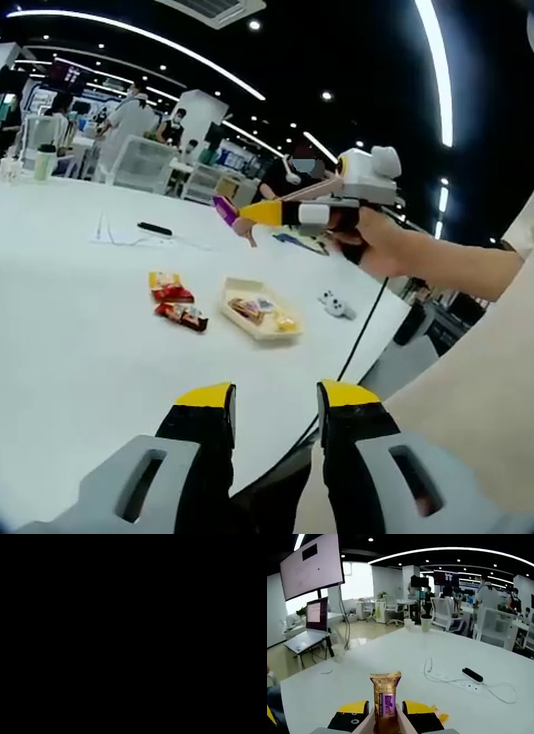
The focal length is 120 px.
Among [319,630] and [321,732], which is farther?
[319,630]

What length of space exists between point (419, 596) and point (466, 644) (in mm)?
3187

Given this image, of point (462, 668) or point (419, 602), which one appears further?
point (419, 602)

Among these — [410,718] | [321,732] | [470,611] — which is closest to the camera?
[321,732]

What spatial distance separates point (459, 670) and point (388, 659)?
1.190ft

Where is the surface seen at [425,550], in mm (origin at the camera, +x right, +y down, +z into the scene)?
(917, -2803, 3318)

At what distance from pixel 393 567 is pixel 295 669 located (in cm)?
616.1

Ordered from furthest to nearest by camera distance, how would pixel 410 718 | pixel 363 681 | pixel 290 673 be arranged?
pixel 290 673 → pixel 363 681 → pixel 410 718

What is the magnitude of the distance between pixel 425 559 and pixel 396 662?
572.5cm

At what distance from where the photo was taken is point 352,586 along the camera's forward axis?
456.0 cm

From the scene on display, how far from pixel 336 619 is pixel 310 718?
1981 millimetres

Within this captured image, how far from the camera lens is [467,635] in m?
2.297

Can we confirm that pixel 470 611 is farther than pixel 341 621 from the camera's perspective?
No

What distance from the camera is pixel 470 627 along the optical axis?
2.333 meters

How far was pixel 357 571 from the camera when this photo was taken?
15.017ft

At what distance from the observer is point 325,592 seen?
3.727m

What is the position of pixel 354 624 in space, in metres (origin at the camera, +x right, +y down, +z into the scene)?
(-1.620, -0.379, 4.126)

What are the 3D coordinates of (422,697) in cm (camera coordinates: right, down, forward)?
(8.0, 21.7, 37.7)

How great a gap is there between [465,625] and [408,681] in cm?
221.1

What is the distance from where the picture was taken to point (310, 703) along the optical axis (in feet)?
0.978

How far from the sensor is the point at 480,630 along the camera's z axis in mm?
1382

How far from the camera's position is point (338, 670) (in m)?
0.511

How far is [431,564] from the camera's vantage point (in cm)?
520.8
